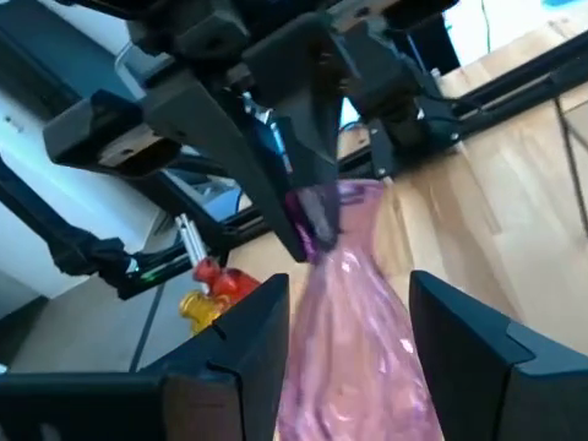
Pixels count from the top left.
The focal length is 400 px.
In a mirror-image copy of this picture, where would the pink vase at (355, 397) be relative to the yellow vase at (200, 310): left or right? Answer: left
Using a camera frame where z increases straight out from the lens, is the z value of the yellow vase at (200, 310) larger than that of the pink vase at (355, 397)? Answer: yes
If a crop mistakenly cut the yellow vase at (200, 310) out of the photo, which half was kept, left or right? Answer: right
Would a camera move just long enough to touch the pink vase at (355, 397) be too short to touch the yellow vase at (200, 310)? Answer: yes
